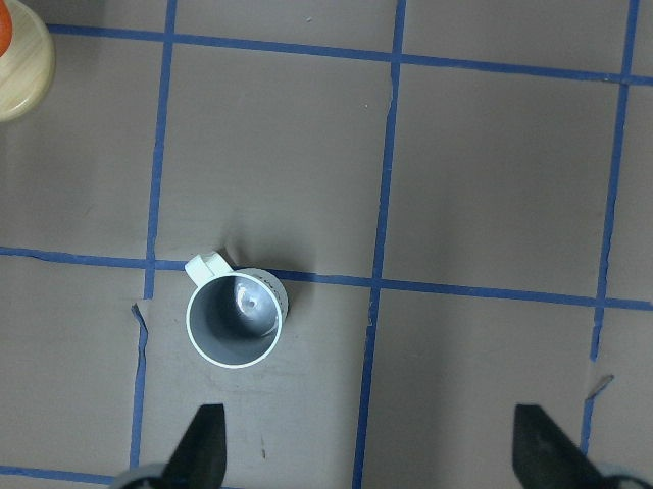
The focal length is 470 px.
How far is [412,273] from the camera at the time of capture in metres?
0.500

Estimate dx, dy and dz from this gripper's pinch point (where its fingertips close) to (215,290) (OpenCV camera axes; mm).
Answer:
(-124, -14, 304)

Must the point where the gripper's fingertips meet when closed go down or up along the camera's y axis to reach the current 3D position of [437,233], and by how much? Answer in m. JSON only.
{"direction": "up", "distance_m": 0.071}

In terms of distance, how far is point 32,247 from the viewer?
0.497 meters

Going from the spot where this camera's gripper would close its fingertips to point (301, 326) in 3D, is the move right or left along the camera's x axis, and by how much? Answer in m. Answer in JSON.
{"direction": "left", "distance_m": 0.042}

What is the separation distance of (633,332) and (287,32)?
48.4 cm

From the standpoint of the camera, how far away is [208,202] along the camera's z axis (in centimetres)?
49.7

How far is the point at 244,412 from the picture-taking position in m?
0.504

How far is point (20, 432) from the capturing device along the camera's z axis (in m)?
0.503

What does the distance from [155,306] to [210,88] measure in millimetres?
237

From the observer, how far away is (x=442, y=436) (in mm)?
504

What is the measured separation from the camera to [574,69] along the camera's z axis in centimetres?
49.4

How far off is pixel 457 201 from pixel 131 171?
344 mm

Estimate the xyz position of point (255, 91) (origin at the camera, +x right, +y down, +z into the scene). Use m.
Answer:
(-0.077, -0.162, 0.494)

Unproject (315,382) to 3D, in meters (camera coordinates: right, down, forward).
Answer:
(-0.014, 0.145, 0.503)

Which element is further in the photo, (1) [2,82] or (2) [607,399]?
(2) [607,399]

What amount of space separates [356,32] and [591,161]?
0.281 metres

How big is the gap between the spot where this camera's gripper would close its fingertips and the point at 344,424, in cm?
36.8

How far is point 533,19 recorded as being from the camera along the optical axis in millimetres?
493

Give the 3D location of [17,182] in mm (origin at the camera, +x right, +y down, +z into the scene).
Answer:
(-327, -67, 495)

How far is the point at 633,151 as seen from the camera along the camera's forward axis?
497 mm

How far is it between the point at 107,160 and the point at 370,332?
33.1 cm

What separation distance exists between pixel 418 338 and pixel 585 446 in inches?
8.42
